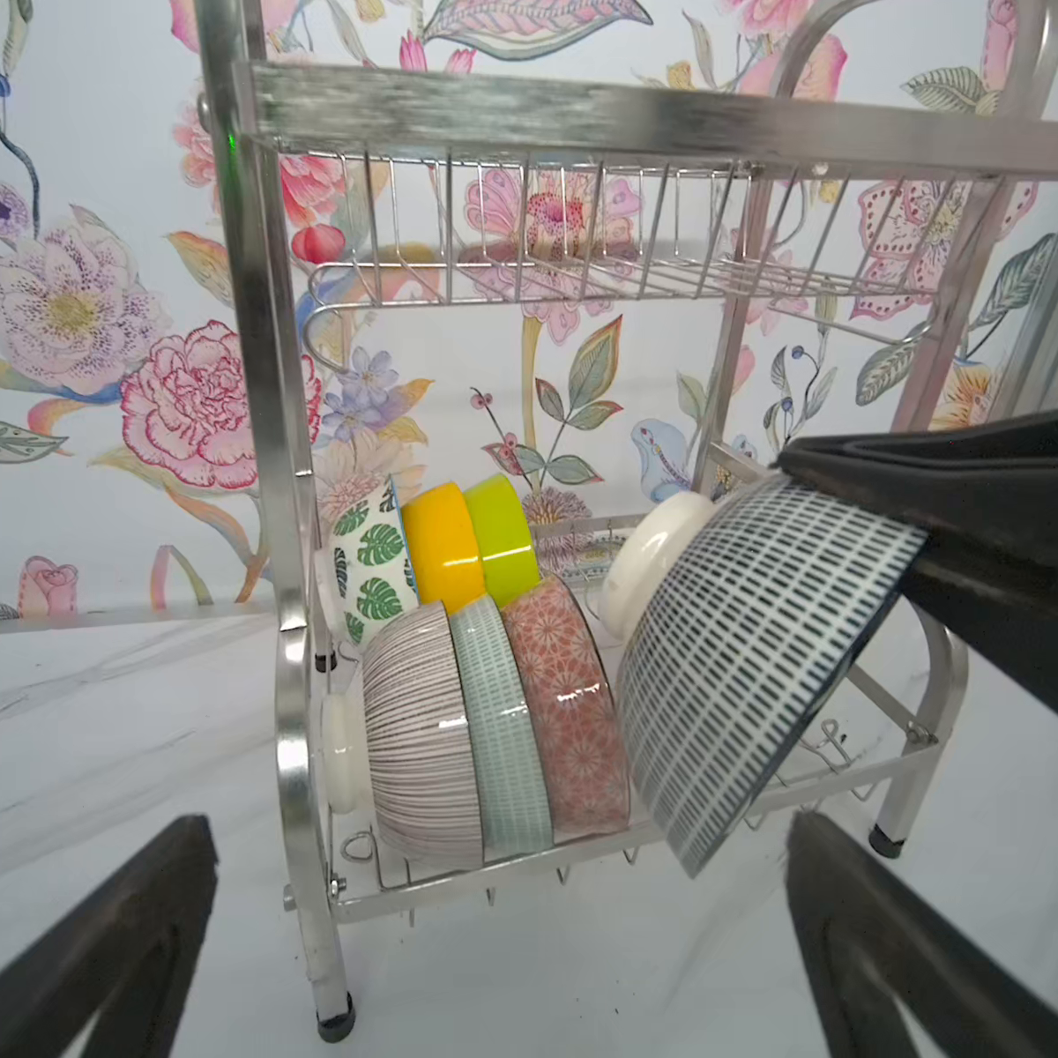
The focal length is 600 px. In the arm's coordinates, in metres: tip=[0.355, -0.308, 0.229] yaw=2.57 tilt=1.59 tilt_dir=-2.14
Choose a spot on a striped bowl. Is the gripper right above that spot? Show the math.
Striped bowl: at (413, 685)
Spot straight below the gripper: below the image
Offset right in the image: about -0.029 m
Offset up in the image: about 0.125 m
Image right, in the arm's axes = (cos(yaw), sin(yaw)) = (cos(2.57), sin(2.57)) = (-0.841, 0.541)
Image up, in the arm's axes = (-sin(yaw), cos(yaw)) = (-0.541, -0.841)
Move = offset right * image right + offset up * image up = -0.029 * (-0.841, 0.541) + 0.125 * (-0.541, -0.841) = (-0.043, -0.121) m
Target = tip + move = (0.355, -0.308) + (-0.043, -0.121) = (0.312, -0.429) m
Distance to move = sqrt((-0.043)^2 + (-0.121)^2) = 0.128 m
Lined up (within 0.02 m)? 0.128 >= 0.02, so no
